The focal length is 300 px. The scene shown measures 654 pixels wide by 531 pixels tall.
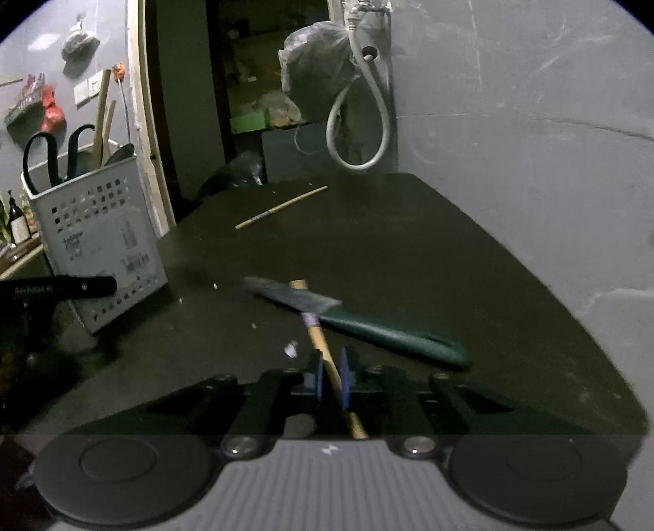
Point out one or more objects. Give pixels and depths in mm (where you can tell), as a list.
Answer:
- green-handled knife [380, 329]: 187 mm
- dark table [409, 245]: 319 mm
- wooden chopstick [327, 364]
- small white scrap [291, 349]: 193 mm
- white perforated utensil basket [102, 241]: 218 mm

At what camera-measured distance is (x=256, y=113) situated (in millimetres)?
1845

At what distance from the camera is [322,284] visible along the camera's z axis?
265 mm

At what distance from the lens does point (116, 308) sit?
0.240 meters

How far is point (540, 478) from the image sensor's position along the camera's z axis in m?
0.037

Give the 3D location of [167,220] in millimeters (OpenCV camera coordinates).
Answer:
(-632, -247, 1025)

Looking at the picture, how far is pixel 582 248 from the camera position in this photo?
0.561 feet

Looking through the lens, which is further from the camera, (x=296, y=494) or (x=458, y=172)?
(x=458, y=172)

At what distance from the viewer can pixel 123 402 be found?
153 millimetres

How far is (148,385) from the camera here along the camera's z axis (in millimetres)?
167

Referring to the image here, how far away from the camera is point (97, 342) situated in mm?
210

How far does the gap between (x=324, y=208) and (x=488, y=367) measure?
367 mm

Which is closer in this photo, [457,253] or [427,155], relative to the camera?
[457,253]

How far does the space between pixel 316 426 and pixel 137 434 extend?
0.095 meters

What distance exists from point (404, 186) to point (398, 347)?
0.454 meters

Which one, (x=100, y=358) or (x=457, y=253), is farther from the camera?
(x=457, y=253)

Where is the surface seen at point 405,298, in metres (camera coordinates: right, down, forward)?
(0.058, 0.011, 0.234)

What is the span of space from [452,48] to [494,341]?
16.04 inches
